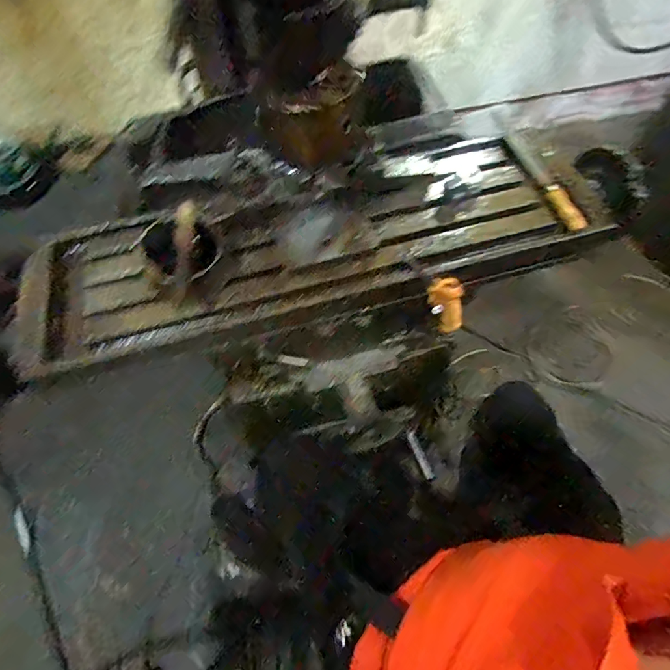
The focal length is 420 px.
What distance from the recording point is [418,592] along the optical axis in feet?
1.615

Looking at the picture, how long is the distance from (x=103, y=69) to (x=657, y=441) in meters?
1.673

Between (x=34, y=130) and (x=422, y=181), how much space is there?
52.38 inches

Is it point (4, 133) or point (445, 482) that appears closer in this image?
point (445, 482)

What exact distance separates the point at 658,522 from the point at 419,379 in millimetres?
370

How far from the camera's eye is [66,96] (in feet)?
4.258

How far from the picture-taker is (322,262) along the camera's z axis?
57.7 centimetres

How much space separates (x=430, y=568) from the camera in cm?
51.0

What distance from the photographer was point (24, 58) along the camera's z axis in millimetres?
1192

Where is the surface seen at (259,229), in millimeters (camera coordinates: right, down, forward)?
(-104, -145, 576)

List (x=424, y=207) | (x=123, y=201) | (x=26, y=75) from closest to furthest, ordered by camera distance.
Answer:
1. (x=424, y=207)
2. (x=26, y=75)
3. (x=123, y=201)

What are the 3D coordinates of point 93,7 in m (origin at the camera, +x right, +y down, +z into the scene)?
(-0.696, -0.945, 1.178)

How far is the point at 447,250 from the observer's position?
0.588 meters

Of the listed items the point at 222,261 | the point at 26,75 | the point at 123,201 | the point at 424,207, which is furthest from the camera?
the point at 123,201

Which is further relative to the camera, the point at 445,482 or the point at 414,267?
the point at 445,482

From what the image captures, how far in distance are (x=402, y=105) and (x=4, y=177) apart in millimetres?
1283

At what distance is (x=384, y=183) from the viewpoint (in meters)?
0.632

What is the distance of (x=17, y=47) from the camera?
117.2 cm

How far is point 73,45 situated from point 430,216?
4.273 ft

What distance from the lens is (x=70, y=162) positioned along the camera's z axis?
1.381 meters

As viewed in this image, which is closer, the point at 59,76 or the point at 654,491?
the point at 654,491

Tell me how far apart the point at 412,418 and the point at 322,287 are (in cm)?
27.4

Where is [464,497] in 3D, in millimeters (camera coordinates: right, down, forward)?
(198, 248, 663)
